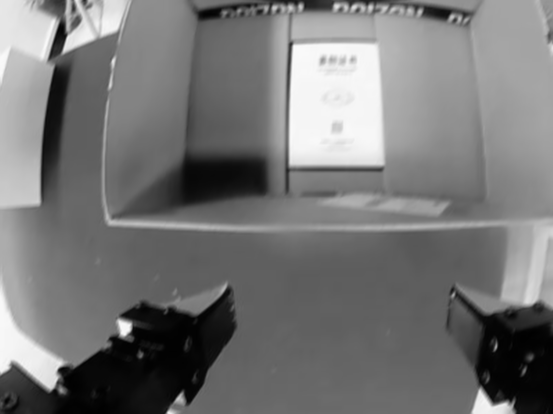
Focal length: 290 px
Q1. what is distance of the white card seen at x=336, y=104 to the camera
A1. 332 mm.

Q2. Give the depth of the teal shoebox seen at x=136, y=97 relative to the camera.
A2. 263 mm.

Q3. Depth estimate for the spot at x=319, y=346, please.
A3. 360 mm.

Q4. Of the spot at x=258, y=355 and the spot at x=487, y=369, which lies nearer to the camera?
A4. The spot at x=487, y=369.

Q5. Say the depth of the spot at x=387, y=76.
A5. 314 mm.

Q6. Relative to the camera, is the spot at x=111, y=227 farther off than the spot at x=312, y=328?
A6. Yes.

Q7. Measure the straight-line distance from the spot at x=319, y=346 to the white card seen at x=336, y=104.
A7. 313 mm.

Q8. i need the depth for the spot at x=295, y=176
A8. 348 mm.

